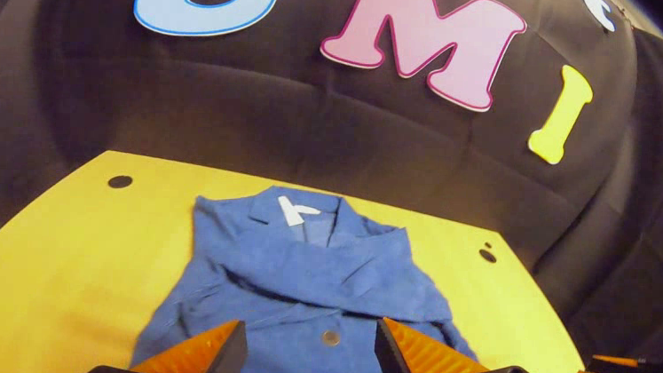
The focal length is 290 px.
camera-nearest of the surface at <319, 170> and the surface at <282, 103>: The surface at <282, 103>.
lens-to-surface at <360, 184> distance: 61 cm.
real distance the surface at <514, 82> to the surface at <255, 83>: 50 cm.
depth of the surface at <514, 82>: 45 cm.
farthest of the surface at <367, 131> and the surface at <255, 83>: The surface at <367, 131>.
